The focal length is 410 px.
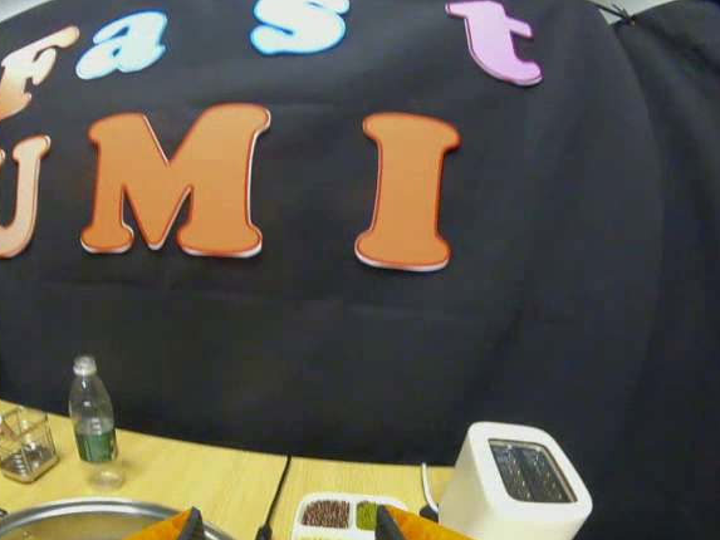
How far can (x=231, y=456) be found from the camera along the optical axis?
518 mm

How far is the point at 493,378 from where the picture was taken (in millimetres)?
608

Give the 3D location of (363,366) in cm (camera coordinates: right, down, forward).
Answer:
(0.8, 16.6, 60.3)

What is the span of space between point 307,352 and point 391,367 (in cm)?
13.4

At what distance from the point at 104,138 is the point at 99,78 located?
0.148 meters

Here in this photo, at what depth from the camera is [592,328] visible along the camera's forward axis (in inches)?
23.27

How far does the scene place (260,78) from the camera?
540 mm

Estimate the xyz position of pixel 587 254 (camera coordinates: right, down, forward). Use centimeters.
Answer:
(36.3, -4.5, 56.9)

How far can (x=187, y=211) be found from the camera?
566 mm

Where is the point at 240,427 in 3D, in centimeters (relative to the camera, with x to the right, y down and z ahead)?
(-20.4, 31.1, 62.8)

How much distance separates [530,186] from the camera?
55.1cm

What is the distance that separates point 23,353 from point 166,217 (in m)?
0.478

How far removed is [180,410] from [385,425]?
1.203 ft

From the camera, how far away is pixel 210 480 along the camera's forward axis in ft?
1.448

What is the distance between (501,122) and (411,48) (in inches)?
7.14

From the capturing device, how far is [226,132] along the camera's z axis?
0.548 m

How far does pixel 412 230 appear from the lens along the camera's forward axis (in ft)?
1.857

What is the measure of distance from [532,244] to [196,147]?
52.2cm
